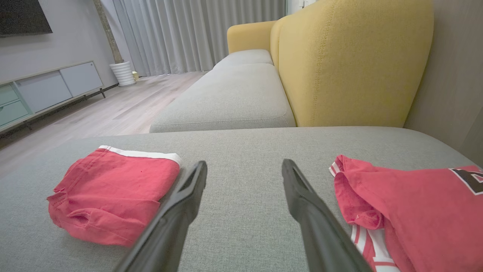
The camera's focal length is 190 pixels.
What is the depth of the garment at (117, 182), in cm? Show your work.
True span ≈ 15.5 cm
Opposite edges: (77, 237), (141, 151)
Apparent span = √((141 - 77)² + (237 - 151)²) = 107 px
Depth = focal length × true span / apparent span = 190 × 15.5 / 107 = 27.5 cm
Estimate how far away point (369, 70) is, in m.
0.47
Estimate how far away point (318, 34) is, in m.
0.48
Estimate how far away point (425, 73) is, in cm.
46.8
